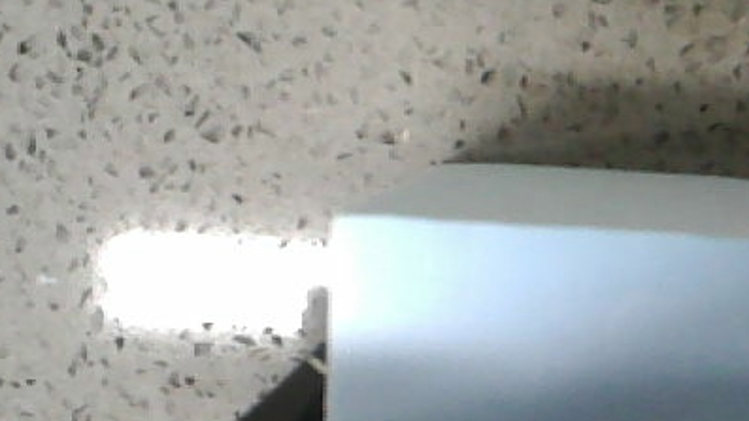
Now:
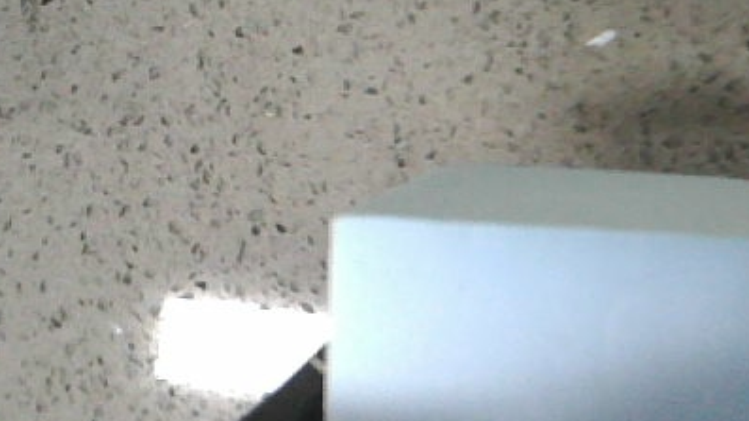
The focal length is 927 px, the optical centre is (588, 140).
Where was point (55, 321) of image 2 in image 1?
out of view
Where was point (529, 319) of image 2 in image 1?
moved
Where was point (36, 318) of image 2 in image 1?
out of view
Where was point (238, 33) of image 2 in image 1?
out of view
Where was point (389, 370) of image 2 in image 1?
moved
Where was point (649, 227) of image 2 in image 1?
moved
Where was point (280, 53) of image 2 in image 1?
out of view
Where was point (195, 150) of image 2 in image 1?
out of view
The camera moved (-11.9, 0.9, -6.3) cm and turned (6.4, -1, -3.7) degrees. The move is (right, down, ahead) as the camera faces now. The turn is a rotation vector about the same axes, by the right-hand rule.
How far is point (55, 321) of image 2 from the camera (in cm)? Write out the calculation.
Match in image 1: out of view, so can't triangulate
Estimated depth ≈ 21.1 cm
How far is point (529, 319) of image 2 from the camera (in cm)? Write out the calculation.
Match in image 1: it moved, so can't triangulate
Estimated depth ≈ 9.0 cm
